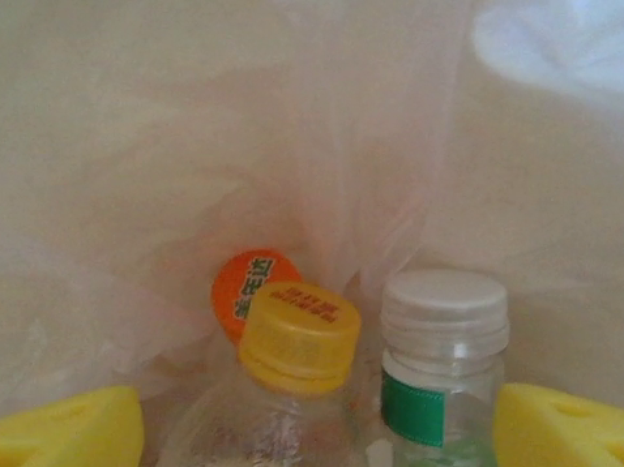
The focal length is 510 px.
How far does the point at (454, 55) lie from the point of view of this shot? Approximately 7.0 cm.
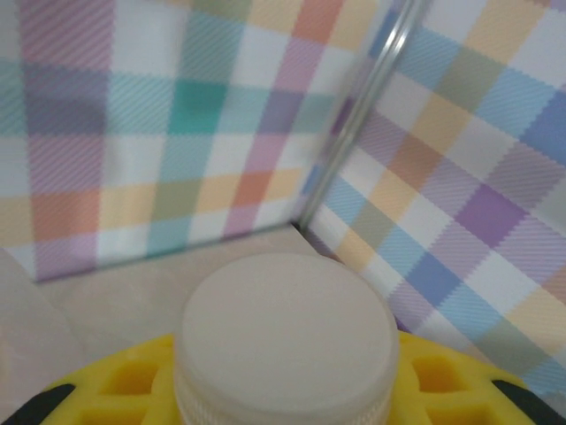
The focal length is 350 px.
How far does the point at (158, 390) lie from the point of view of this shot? Approximately 6.0 cm.
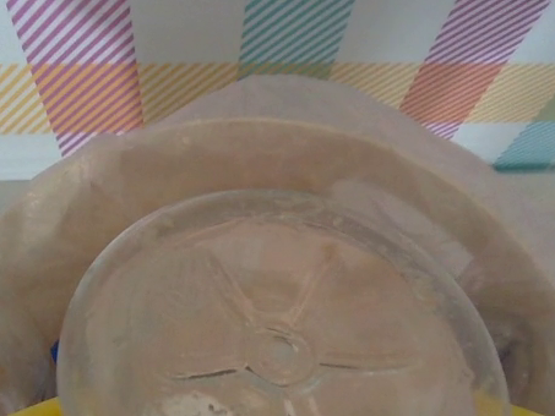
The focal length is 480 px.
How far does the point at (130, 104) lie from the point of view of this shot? Approximately 44.8 cm.
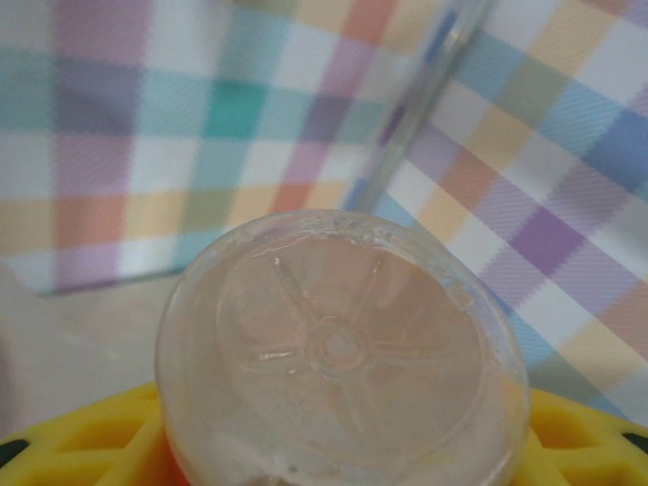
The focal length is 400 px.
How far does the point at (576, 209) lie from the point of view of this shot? Approximately 62.0 cm.
